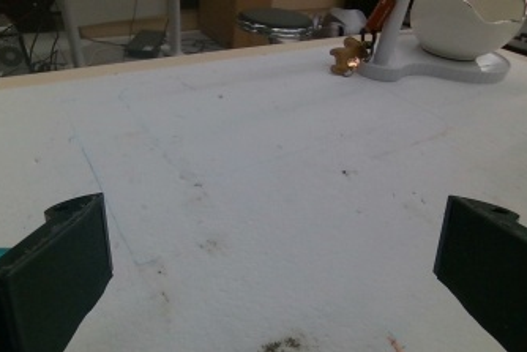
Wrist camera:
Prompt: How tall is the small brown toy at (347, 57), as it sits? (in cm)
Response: 3.3 cm

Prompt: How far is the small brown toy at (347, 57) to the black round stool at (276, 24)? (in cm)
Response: 94.2 cm

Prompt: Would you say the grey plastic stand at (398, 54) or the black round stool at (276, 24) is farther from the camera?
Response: The black round stool

